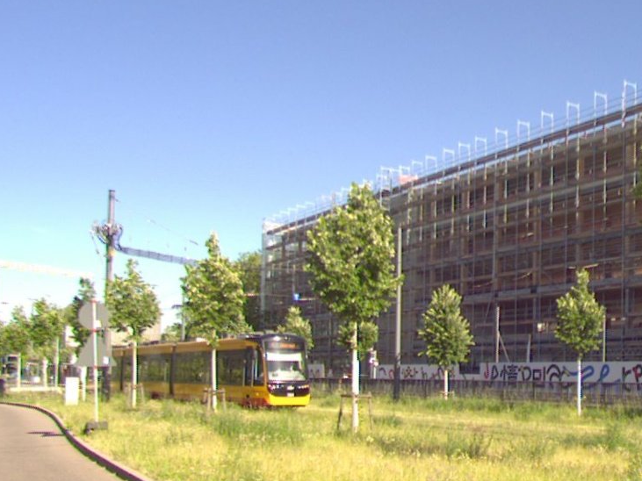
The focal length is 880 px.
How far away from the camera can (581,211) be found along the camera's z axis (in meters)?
63.0

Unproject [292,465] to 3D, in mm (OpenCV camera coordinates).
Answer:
(-400, 3037, 12284)

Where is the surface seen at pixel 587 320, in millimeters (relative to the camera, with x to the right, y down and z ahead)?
(10800, 3079, 34530)

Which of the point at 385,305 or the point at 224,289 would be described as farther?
the point at 224,289

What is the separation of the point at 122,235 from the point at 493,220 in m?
41.0

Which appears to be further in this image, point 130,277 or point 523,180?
point 523,180

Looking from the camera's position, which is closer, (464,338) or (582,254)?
(464,338)

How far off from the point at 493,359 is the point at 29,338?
34.2 m

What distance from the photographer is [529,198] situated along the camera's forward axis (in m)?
69.2

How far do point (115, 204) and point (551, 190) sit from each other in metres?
38.3

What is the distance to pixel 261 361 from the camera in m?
39.5

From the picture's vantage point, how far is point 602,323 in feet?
113

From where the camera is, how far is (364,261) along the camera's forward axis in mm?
19689

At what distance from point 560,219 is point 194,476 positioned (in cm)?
5841

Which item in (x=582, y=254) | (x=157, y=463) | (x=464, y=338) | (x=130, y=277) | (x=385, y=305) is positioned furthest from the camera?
(x=582, y=254)

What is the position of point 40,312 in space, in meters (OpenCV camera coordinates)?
(-16.08, 4.31, 56.00)

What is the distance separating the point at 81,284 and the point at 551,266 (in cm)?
3557

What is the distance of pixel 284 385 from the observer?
128ft

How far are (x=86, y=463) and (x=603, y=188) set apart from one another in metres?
54.4

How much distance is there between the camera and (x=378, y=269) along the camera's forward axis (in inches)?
772

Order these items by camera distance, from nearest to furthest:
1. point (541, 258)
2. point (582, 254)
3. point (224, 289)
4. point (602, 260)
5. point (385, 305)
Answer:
point (385, 305) < point (224, 289) < point (602, 260) < point (582, 254) < point (541, 258)

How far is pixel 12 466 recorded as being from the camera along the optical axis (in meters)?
15.7

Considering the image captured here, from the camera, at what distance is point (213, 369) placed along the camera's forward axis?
28.7 meters
